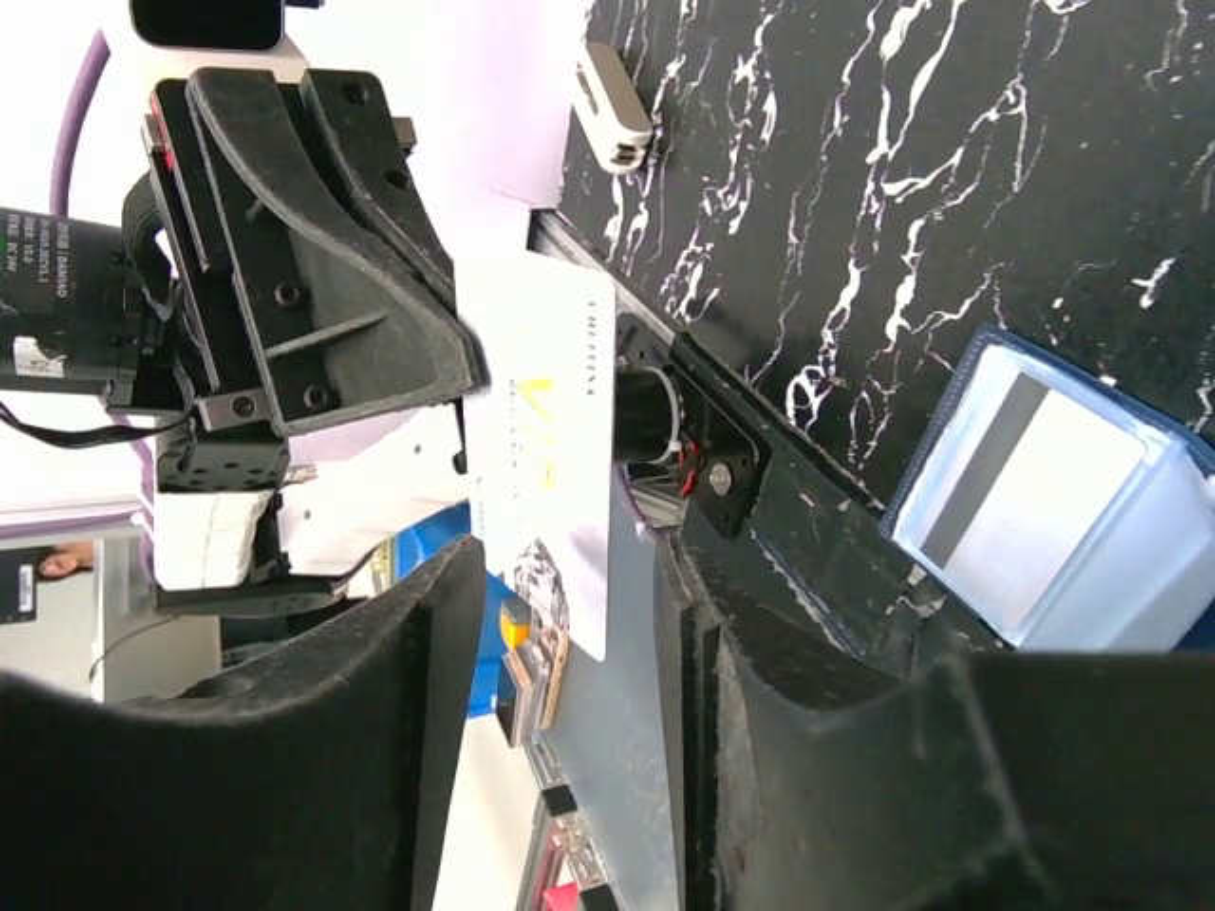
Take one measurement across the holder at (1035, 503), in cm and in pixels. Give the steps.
True size: about 9.7 cm
Edge pixels: (1002, 637), (1131, 400)
Size in pixels = sqrt((1131 - 1002)^2 + (637 - 400)^2) = 270 px
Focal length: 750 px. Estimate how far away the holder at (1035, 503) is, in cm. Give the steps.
Distance = focal length * true size / size in pixels = 750 * 9.7 / 270 = 26.9 cm
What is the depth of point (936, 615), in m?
0.326
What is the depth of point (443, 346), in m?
0.168
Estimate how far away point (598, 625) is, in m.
0.160
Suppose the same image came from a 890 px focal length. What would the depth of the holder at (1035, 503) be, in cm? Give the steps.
Distance = focal length * true size / size in pixels = 890 * 9.7 / 270 = 32.0 cm
